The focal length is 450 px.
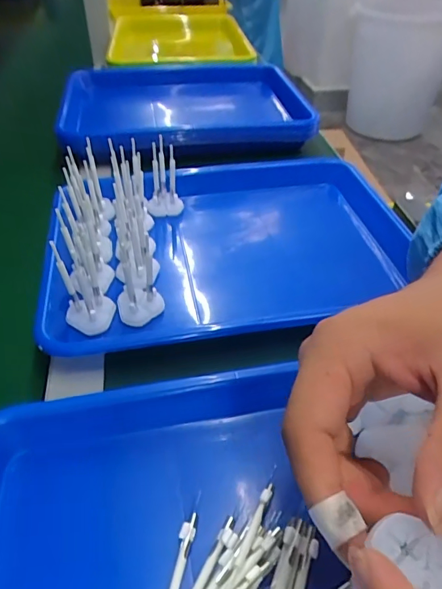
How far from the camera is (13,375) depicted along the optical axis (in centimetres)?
103.4

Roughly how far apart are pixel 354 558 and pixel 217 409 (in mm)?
159

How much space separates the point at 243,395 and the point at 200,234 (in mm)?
203

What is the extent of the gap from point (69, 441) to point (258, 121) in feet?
2.319

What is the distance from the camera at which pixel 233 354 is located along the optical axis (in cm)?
35.5

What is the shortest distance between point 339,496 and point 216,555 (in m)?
0.106

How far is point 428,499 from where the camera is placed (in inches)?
5.78

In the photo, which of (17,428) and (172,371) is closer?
(17,428)

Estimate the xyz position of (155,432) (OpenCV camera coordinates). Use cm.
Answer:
(-4.3, 9.0, 29.2)

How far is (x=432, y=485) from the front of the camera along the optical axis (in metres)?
0.148

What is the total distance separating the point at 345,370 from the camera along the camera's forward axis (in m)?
0.180

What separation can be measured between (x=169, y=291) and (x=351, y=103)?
7.659ft

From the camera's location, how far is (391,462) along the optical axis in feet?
0.833

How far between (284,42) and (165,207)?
247.6 centimetres

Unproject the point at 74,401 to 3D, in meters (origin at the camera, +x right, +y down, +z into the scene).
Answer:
(-0.091, 0.067, 0.280)

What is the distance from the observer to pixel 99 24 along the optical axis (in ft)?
2.147

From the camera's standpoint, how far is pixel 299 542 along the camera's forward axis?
0.235 m

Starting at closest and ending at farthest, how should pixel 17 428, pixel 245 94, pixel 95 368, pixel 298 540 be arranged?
pixel 298 540, pixel 17 428, pixel 95 368, pixel 245 94

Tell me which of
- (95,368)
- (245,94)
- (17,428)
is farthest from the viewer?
(245,94)

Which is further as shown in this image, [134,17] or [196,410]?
[134,17]

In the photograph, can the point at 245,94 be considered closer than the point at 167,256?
No

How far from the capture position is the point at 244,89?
74.2 centimetres

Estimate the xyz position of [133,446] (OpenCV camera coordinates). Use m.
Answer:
(-0.057, 0.098, 0.290)
